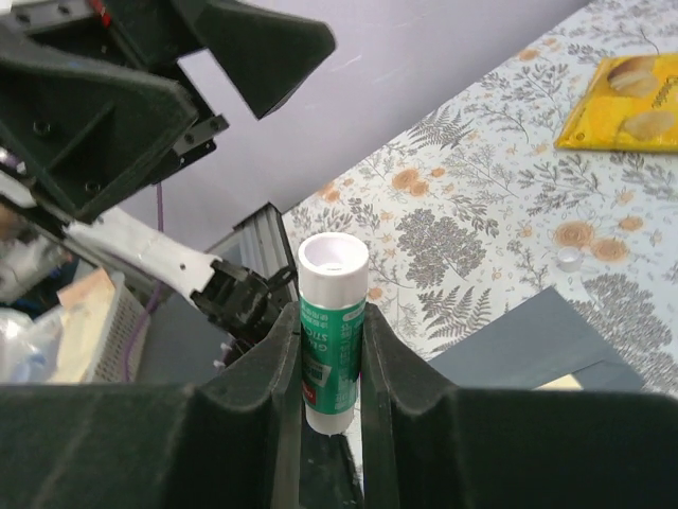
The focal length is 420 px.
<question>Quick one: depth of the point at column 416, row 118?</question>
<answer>79 centimeters</answer>
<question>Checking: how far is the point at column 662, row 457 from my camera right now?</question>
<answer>3 centimeters</answer>
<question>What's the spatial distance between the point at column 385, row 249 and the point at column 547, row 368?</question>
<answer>27 centimeters</answer>
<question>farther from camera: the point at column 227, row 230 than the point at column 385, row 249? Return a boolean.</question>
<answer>True</answer>
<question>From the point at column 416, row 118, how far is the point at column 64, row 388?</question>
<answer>83 centimeters</answer>
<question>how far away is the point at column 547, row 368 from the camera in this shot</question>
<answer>40 centimeters</answer>
